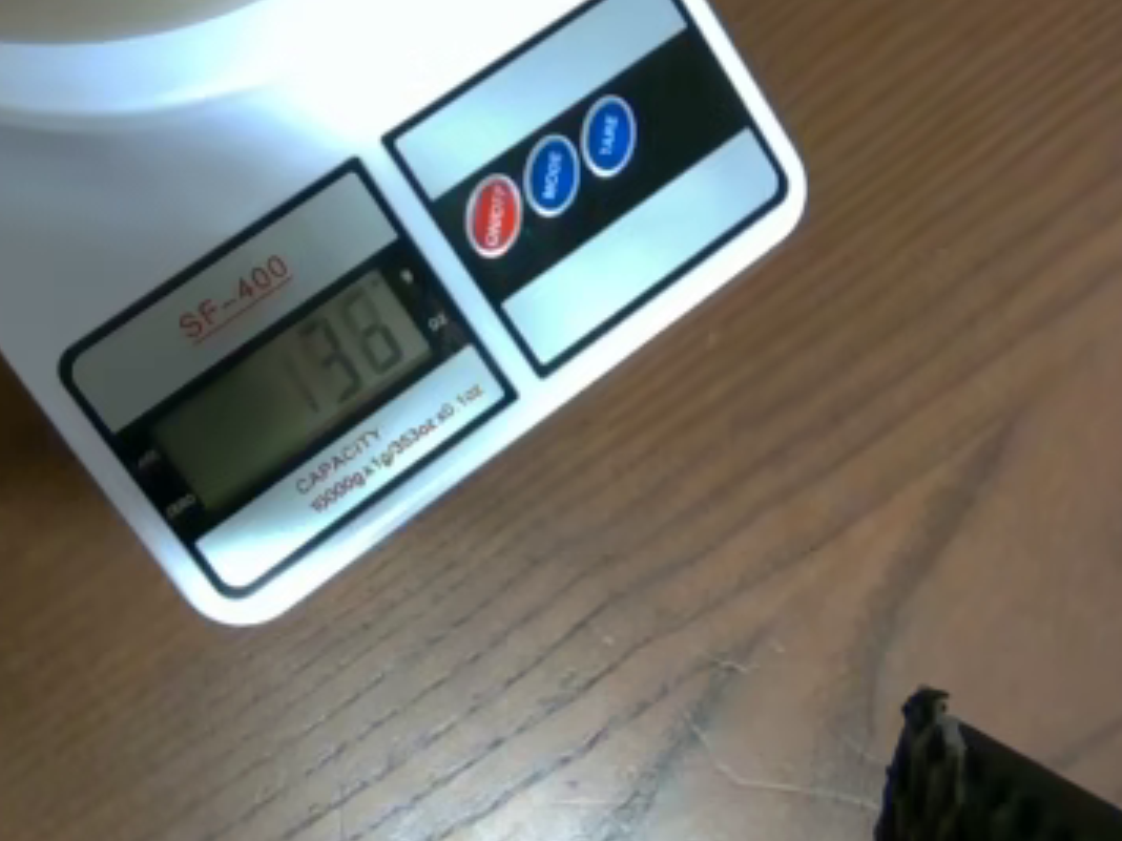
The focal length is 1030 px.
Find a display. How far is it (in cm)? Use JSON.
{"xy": [313, 379], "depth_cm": 19.3}
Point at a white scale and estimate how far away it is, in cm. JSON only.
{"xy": [313, 225], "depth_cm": 19.2}
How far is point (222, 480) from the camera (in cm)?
18.9
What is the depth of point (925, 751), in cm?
9.5
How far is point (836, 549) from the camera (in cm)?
22.4
